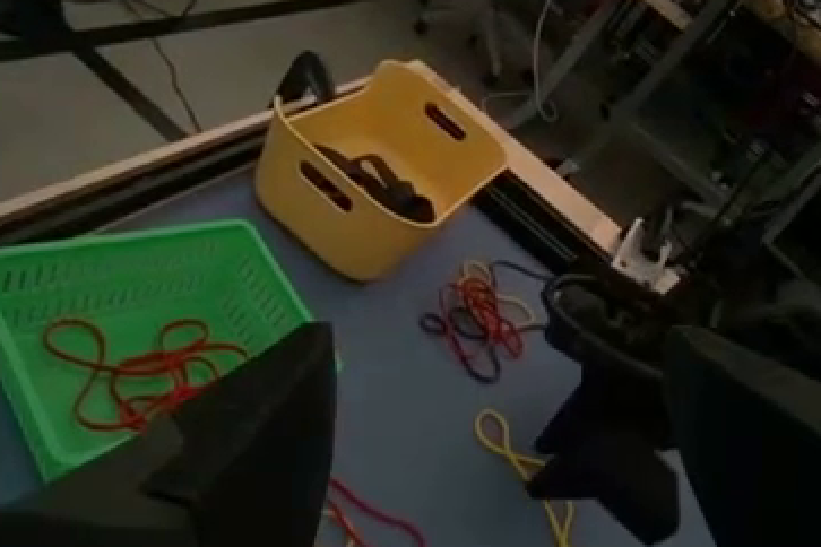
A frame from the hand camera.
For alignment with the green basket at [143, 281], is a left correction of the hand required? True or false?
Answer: true
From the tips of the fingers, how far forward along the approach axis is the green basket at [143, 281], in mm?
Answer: 274 mm forward.
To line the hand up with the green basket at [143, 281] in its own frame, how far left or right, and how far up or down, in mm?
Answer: 176 mm left, then 107 mm down.
